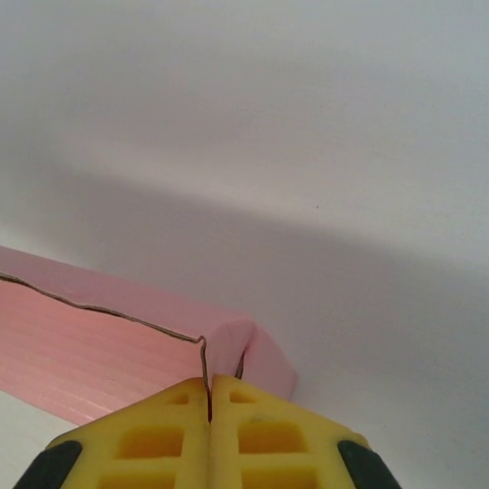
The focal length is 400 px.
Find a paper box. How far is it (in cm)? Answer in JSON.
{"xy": [77, 341], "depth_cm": 12.2}
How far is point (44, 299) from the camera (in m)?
0.130
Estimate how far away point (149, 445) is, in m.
0.072
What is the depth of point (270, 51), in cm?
27.2
